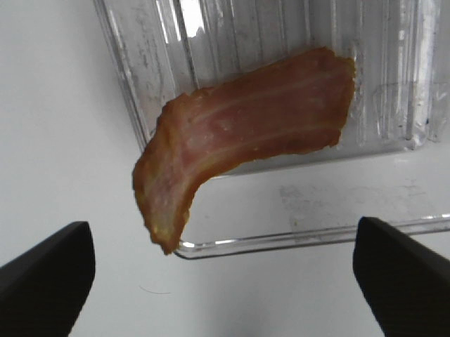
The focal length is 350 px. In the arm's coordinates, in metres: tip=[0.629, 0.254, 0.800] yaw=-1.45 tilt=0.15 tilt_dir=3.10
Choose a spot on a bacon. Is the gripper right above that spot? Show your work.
Bacon: at (246, 134)
Spot straight below the gripper: (225, 161)
Gap right in the picture ≈ 0.010 m
Gap up in the picture ≈ 0.013 m
Picture right, in the arm's axes = (cos(yaw), sin(yaw)) = (cos(-1.45), sin(-1.45)) = (0.121, -0.993)
Picture up, in the arm's axes = (-sin(yaw), cos(yaw)) = (0.993, 0.121)
Move = gap right × picture right + gap up × picture up = 0.010 × (0.121, -0.993) + 0.013 × (0.993, 0.121) = (0.014, -0.008) m
New position = tip + move = (0.629, 0.254) + (0.014, -0.008) = (0.643, 0.246) m
Distance to move = √(0.014² + (-0.008)²) = 0.016 m
Lined up (within 0.02 m)? 0.016 < 0.02, so yes
